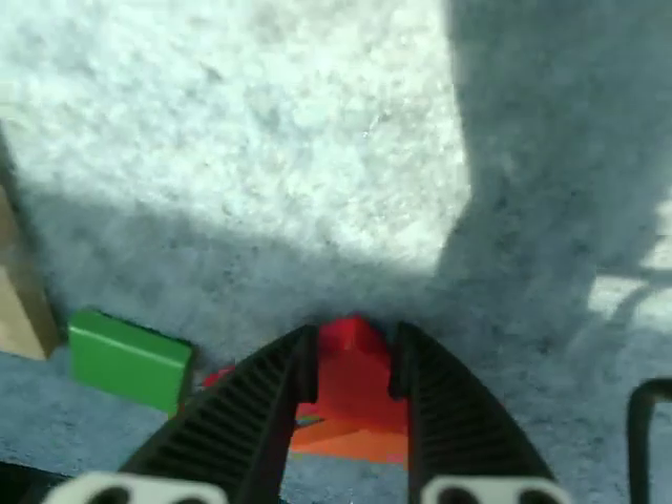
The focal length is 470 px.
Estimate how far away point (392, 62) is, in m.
0.078
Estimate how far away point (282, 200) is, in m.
0.103
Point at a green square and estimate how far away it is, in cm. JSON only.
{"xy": [122, 359], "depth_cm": 14.7}
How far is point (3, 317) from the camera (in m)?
0.140
